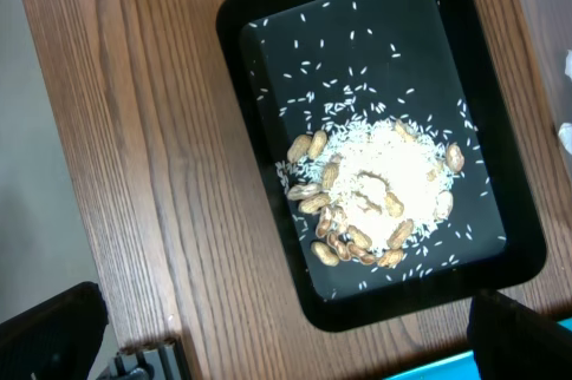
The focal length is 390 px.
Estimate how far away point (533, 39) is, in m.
0.312
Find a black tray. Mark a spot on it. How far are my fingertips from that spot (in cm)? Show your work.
Where the fingertips would meet: at (284, 304), depth ≈ 9.5 cm
Black tray: at (351, 296), depth ≈ 33.0 cm
Forward = object depth - fingertip depth = 33.0 - 9.5 = 23.5 cm
Right of the fingertips ≈ 5.5 cm
Down from the fingertips ≈ 7.7 cm
Straight-line distance = sqrt(forward^2 + right^2 + down^2) = sqrt(23.5^2 + 5.5^2 + 7.7^2) = 25.3 cm
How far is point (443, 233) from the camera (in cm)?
32.1
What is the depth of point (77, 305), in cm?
8.3
